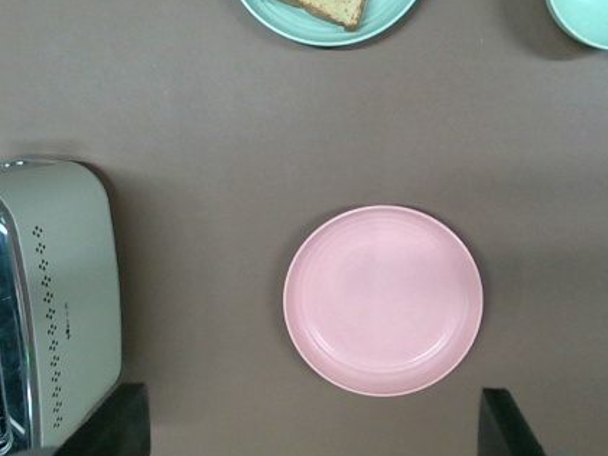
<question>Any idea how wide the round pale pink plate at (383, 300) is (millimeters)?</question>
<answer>200 millimeters</answer>
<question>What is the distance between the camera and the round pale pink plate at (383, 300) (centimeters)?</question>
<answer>57.7 centimeters</answer>
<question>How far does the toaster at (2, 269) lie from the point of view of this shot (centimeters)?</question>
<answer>40.1 centimeters</answer>
